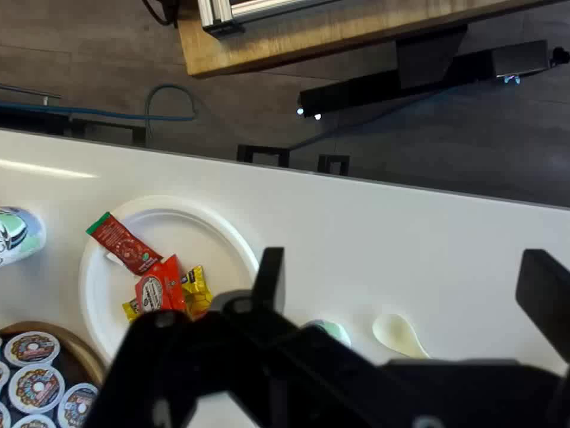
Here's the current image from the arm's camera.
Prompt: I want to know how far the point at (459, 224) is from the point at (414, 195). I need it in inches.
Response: 2 inches.

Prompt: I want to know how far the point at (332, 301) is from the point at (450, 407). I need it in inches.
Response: 15 inches.

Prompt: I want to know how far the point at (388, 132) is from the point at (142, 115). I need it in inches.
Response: 32 inches.

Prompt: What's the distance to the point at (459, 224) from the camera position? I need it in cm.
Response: 41 centimetres.

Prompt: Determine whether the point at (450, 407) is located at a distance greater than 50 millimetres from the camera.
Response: Yes.

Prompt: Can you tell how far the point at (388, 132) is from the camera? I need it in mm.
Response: 1266 millimetres.

